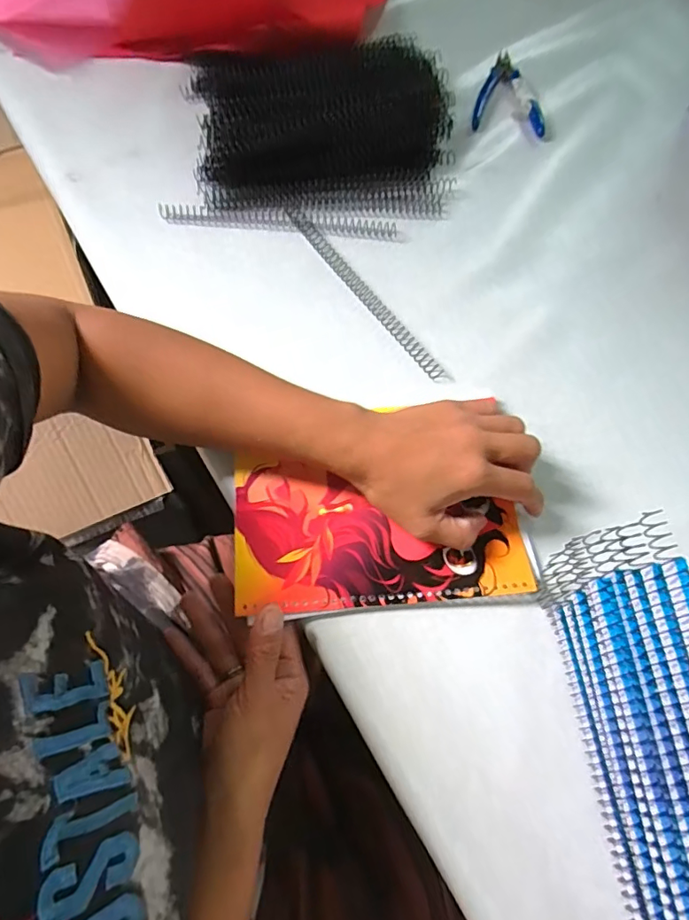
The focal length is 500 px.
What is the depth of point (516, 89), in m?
0.517
